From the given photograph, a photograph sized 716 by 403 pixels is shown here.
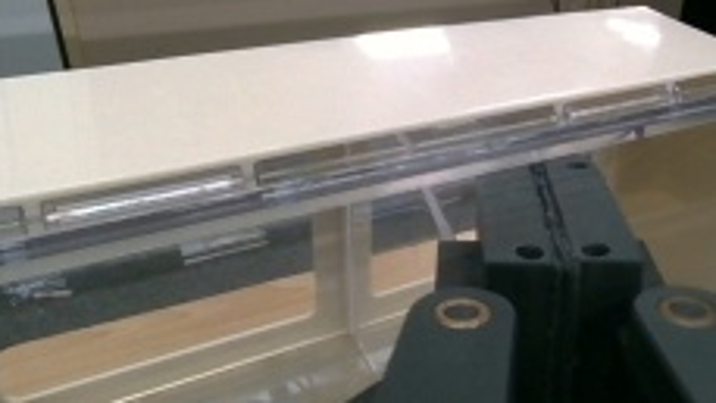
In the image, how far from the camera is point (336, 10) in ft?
4.668

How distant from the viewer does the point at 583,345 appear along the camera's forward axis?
81 millimetres

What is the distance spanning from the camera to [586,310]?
0.262ft

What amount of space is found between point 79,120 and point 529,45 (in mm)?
139

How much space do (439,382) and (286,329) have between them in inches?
8.61

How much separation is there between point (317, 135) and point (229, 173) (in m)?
0.023

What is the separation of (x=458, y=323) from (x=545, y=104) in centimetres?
13.1

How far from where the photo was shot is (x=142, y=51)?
1.345 meters

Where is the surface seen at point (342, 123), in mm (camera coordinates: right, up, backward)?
(-3, 20, -177)

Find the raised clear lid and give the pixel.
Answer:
(423, 157)

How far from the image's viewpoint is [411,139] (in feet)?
0.582

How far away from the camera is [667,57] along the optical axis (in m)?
0.217

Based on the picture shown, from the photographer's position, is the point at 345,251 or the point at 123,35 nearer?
the point at 345,251

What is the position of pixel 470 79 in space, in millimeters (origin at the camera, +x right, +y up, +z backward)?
(34, 37, -201)

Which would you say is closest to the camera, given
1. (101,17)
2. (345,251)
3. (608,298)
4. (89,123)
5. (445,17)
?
(608,298)

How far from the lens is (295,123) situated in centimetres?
17.8

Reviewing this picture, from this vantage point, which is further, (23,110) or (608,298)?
(23,110)

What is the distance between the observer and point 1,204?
0.492ft
